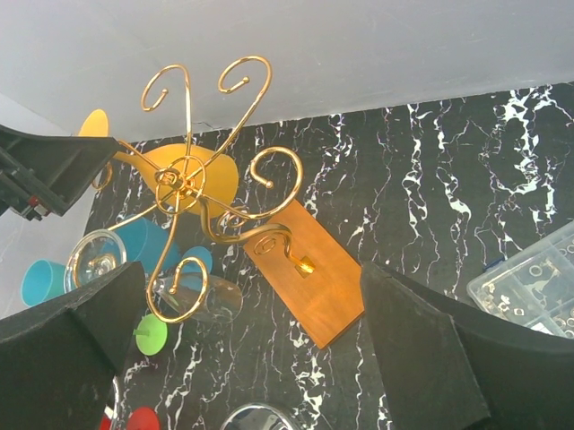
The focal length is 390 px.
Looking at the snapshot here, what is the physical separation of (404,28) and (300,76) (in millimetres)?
170

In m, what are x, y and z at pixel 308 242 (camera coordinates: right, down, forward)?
(0.031, 0.042, 0.603)

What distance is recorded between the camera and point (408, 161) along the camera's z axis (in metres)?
0.600

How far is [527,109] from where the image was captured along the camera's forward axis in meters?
0.555

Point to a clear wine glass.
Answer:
[208, 296]

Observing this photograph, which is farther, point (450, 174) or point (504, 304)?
point (450, 174)

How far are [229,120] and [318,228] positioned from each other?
310mm

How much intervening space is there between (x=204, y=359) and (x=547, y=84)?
64.8 centimetres

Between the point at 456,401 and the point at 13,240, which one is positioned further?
the point at 13,240

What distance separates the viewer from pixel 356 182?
2.053 ft

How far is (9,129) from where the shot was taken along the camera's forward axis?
0.272 m

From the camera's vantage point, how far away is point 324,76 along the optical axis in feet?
1.989

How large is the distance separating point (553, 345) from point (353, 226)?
1.761 feet

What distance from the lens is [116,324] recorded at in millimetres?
116

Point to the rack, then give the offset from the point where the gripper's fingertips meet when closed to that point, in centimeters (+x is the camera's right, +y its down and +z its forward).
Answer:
[184, 175], offset (-7.7, -5.6, 19.0)

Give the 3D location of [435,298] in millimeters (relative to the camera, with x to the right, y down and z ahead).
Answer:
(38, 22, 104)

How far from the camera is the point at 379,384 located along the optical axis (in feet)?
1.684

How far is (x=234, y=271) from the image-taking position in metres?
0.664

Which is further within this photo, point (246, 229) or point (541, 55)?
point (246, 229)
